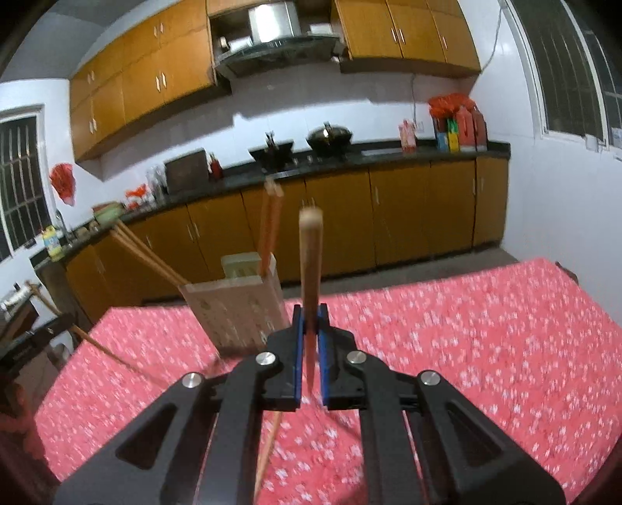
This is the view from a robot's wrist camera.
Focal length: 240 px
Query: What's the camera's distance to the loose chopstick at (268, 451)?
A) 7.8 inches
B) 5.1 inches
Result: A
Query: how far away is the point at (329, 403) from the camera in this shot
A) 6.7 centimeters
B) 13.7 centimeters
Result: A
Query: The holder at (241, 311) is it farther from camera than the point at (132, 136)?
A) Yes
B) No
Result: B
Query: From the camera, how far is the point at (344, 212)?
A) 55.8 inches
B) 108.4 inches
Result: A
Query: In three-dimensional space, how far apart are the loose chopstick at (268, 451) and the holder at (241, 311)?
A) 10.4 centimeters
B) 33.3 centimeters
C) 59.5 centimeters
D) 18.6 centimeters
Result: D
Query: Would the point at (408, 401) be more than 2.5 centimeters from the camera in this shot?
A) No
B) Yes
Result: B
